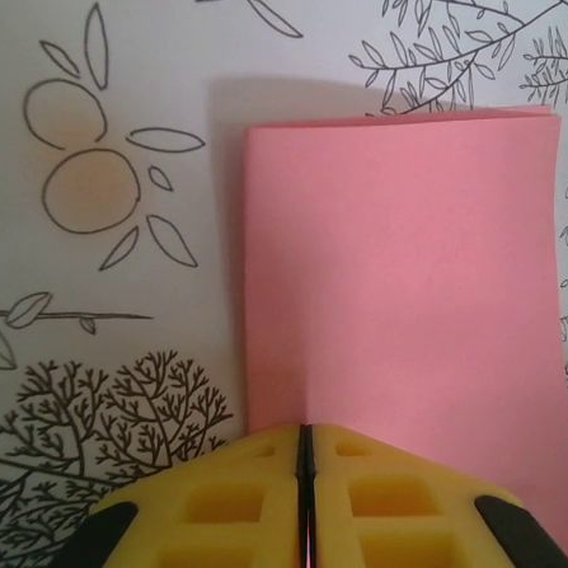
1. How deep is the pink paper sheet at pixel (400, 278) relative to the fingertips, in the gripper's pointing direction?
0.020 m
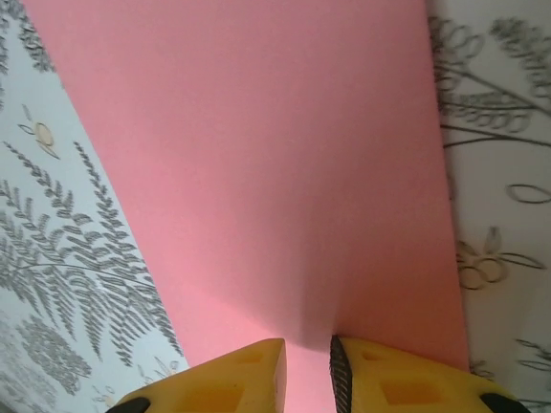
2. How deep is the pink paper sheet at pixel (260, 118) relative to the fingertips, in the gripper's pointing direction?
0.006 m
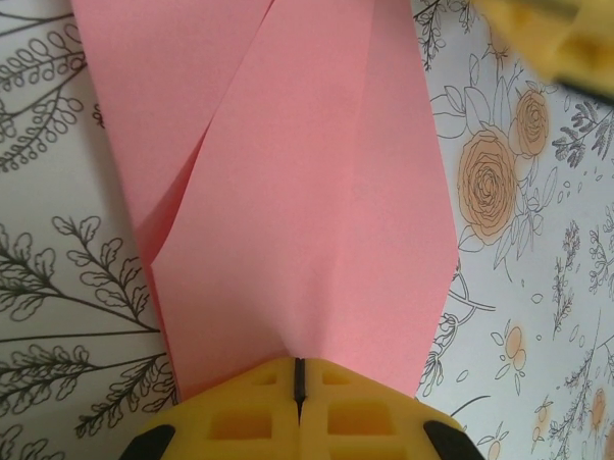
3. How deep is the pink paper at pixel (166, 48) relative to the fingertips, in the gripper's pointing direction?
0.013 m
